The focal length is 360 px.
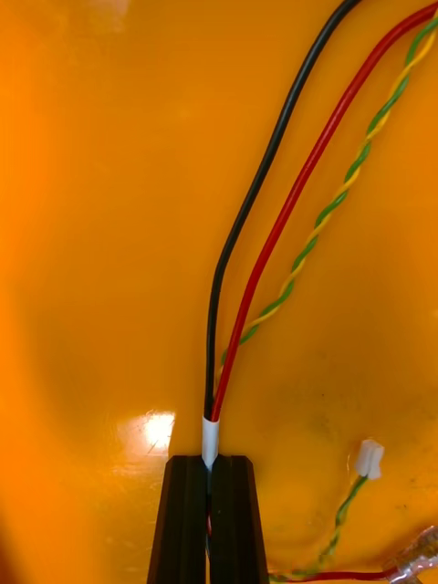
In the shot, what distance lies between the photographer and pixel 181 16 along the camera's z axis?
6.4 cm

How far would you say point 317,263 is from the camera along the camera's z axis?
0.258ft

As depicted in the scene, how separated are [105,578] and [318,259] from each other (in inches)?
4.86

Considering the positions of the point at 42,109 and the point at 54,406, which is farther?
the point at 54,406

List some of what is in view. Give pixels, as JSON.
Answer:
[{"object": "black-and-red cable", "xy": [258, 267]}]

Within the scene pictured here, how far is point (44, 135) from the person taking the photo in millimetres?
72

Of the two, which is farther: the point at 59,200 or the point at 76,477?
the point at 76,477

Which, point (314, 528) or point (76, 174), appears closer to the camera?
point (76, 174)

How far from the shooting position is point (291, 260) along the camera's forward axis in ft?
0.26

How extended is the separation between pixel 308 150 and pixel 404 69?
2.1 cm

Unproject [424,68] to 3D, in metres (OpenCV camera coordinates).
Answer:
(0.039, -0.041, 0.066)

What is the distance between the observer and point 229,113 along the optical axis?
0.227 ft

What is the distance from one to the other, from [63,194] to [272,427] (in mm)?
76

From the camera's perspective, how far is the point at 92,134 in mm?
71

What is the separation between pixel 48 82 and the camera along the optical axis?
0.225 ft

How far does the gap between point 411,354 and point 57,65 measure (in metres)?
0.10

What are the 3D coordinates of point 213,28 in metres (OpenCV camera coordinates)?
(0.000, -0.048, 0.065)

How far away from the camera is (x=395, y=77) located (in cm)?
6.6
